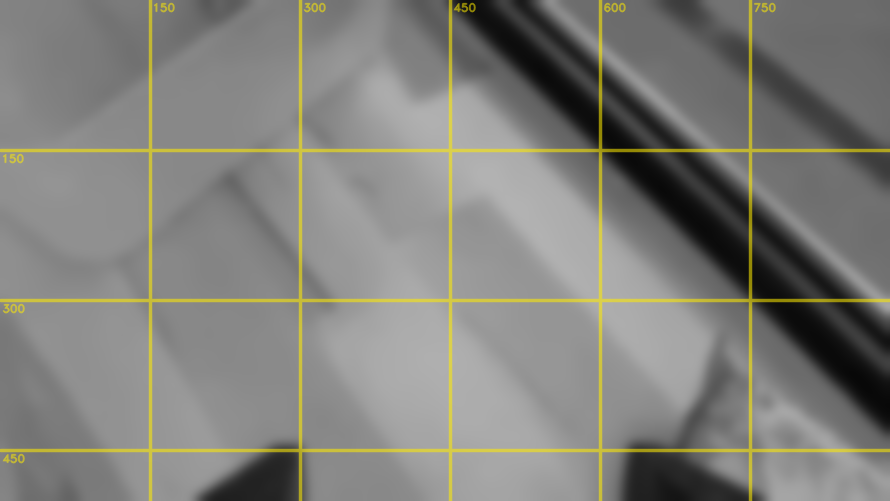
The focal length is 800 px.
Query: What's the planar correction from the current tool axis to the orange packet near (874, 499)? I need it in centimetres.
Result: Right 10.9 centimetres, down 5.0 centimetres
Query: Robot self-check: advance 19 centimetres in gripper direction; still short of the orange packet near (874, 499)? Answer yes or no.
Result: No
